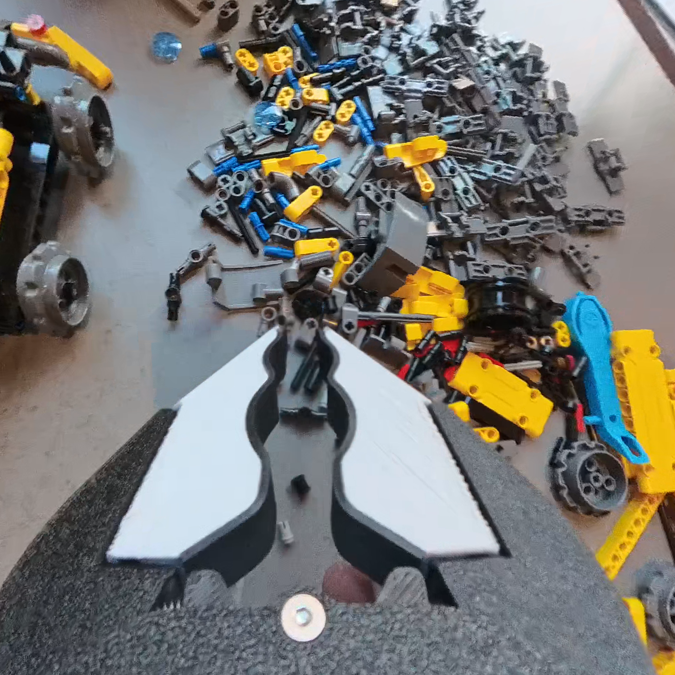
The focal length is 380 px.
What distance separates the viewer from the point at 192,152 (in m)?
0.21

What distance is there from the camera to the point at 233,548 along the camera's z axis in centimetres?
6.3

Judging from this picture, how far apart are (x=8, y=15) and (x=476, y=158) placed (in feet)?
0.89

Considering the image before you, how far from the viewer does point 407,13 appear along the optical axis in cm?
26.5

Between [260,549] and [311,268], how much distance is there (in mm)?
160

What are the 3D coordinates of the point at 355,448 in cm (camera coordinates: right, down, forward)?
(0.3, 2.5, 8.2)

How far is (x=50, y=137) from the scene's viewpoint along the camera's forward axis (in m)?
0.17

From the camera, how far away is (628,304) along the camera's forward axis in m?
0.26

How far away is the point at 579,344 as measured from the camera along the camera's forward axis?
0.770ft

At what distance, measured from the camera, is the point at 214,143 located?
216mm

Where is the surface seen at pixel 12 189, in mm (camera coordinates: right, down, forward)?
(-146, -65, 165)

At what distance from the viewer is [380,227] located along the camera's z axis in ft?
0.69

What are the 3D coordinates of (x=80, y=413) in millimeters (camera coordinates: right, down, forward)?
(-122, 36, 169)

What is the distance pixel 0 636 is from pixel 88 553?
14 mm

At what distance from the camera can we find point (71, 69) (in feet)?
0.68
